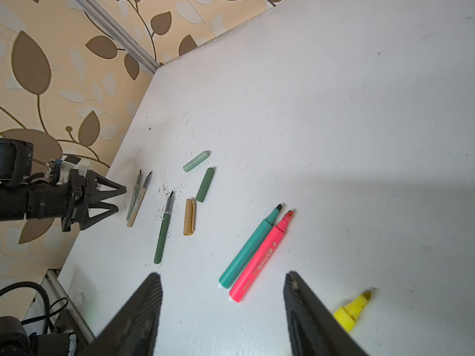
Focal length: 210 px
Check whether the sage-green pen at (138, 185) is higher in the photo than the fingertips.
Yes.

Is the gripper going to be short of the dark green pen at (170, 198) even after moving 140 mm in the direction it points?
Yes.

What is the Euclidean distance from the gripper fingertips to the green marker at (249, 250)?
About 18 cm.

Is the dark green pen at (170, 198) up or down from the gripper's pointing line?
Down.

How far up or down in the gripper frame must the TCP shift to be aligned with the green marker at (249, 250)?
12 cm down.

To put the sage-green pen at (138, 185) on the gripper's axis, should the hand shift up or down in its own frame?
Down.

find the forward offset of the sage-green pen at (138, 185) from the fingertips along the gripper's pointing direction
About 36 cm.

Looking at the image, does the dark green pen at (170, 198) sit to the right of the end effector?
No.

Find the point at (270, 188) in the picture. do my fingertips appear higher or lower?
Lower.

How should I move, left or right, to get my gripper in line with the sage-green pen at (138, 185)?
Left.

